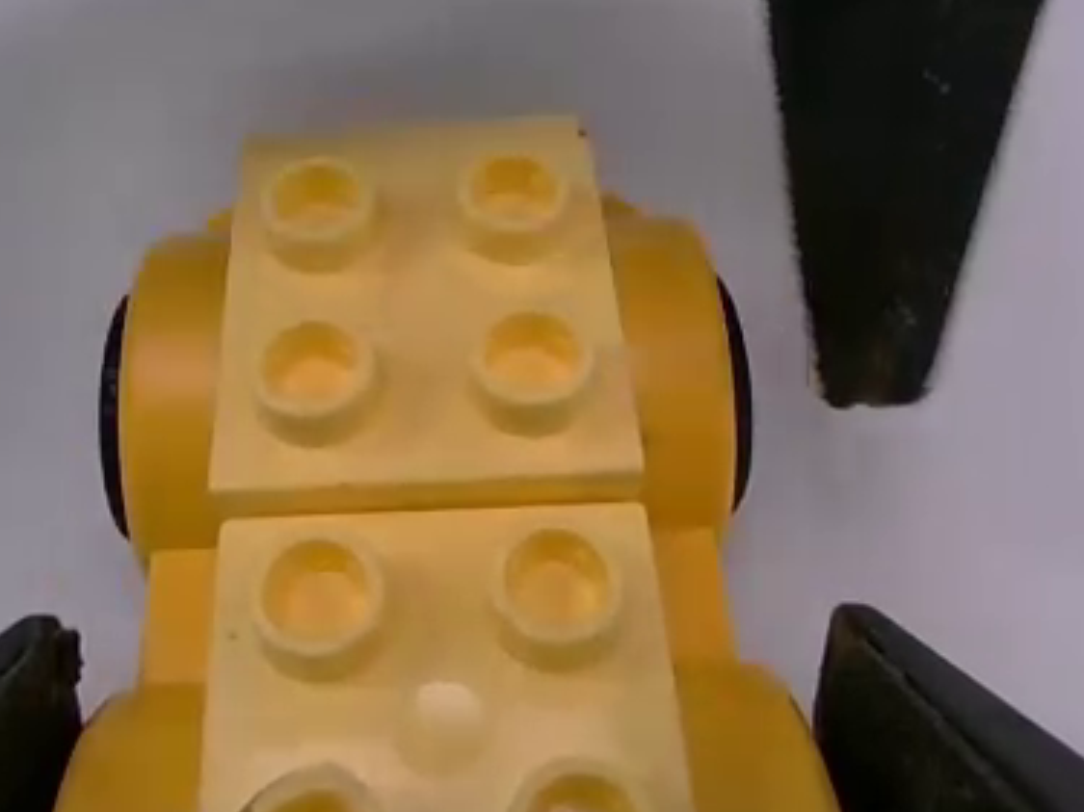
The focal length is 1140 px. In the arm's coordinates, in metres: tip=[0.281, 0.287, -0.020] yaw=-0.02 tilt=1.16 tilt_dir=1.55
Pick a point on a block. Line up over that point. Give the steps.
Block: pixel (443, 732)
Spot straight below the gripper: (451, 676)
Offset right in the image ~ -0.001 m
Offset up in the image ~ -0.011 m
Image right, in the arm's axes = (cos(yaw), sin(yaw)) = (cos(-0.02), sin(-0.02)) = (1.000, -0.020)
Image up, in the arm's axes = (-sin(yaw), cos(yaw)) = (0.020, 1.000)
Move = offset right * image right + offset up * image up = -0.001 * (1.000, -0.020) + (-0.011) * (0.020, 1.000) = (-0.001, -0.011) m
New position = tip + move = (0.281, 0.287) + (-0.001, -0.011) = (0.280, 0.276) m
Length of the move = sqrt((-0.001)**2 + (-0.011)**2) = 0.011 m
Lined up already (within 0.02 m)? 0.011 < 0.02, so yes
